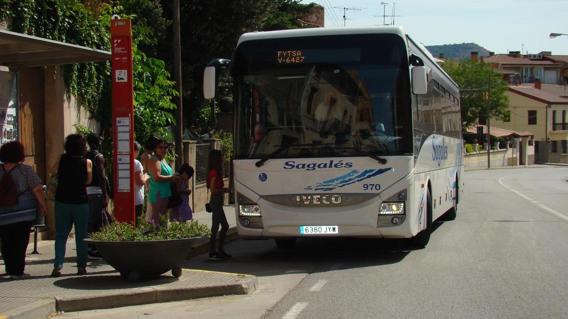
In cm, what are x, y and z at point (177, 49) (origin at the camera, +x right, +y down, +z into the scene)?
(-249, -257, 1574)

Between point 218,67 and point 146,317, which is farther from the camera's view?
point 218,67

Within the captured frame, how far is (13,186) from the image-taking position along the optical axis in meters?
8.00

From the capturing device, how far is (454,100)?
17261mm

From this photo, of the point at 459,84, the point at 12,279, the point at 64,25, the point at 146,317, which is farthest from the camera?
the point at 459,84

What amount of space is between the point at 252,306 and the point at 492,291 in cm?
270

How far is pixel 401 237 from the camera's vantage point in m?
9.47

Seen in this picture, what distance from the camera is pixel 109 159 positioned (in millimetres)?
12962

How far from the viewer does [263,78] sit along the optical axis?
9.72 m

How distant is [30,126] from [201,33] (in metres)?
11.5

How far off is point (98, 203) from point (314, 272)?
3.29 meters

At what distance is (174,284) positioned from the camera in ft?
25.4

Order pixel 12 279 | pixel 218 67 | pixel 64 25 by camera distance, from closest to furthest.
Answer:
pixel 12 279, pixel 218 67, pixel 64 25

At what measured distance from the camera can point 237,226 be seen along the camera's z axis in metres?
9.85

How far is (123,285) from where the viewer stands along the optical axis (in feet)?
25.4

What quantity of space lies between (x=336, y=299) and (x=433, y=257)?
3445 mm

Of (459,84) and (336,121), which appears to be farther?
(459,84)

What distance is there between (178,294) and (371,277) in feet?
8.46

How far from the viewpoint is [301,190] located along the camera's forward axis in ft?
31.1

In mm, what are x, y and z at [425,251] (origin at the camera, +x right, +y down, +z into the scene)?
(2294, 1494, 10964)

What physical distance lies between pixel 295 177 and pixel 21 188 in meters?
3.59

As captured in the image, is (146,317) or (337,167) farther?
(337,167)

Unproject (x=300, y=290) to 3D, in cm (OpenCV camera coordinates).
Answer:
(20, 152, 781)
